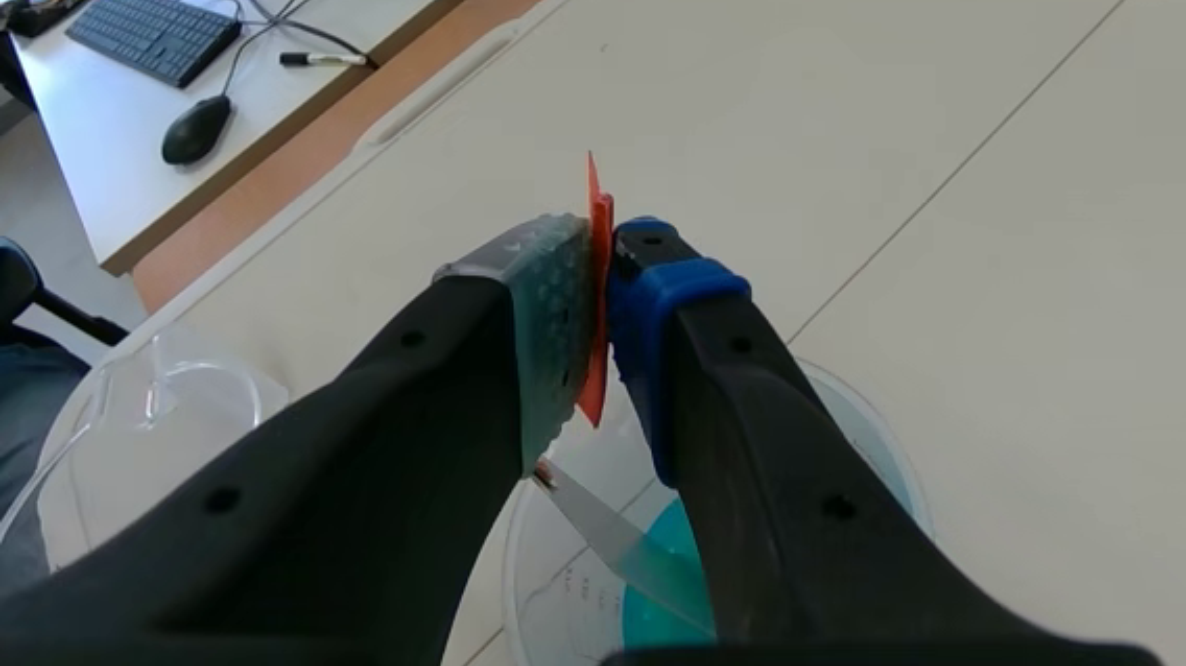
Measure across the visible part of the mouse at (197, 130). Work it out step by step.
Actual span ~ 9.6 cm
Edge pixels: (166, 162), (228, 100)
Span in pixels = sqrt((228 - 166)**2 + (162 - 100)**2) = 88 px
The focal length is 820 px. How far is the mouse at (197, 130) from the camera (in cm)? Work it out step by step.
Depth = focal length * actual span / span in pixels = 820 * 9.6 / 88 = 89.5 cm
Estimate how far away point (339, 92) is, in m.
0.907
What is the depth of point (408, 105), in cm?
47.3
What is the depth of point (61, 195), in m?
2.344
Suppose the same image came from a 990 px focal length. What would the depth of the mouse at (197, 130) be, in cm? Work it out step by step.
Depth = focal length * actual span / span in pixels = 990 * 9.6 / 88 = 108.0 cm
